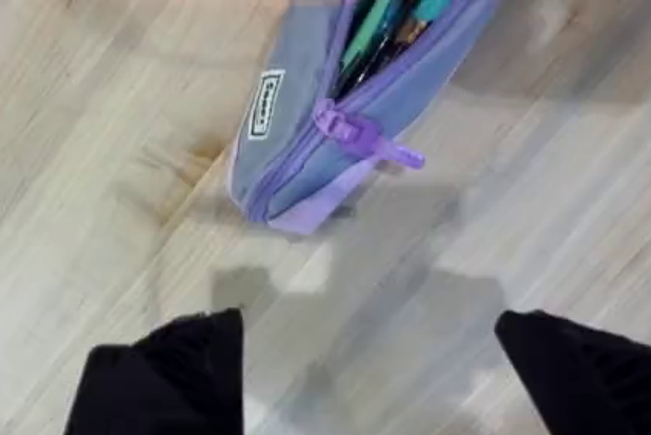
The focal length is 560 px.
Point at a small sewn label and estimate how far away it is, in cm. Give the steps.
Location: (264, 106)
Opposite edges: (255, 139), (273, 69)
Size in pixels = sqrt((273 - 255)^2 + (139 - 69)^2) = 72 px
True size ≈ 4.0 cm
Depth = focal length * true size / size in pixels = 560 * 4.0 / 72 = 31.1 cm
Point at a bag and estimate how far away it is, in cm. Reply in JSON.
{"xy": [315, 139], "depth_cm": 28.5}
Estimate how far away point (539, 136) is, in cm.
35.7
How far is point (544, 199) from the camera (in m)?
0.359
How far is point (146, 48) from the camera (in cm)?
37.8
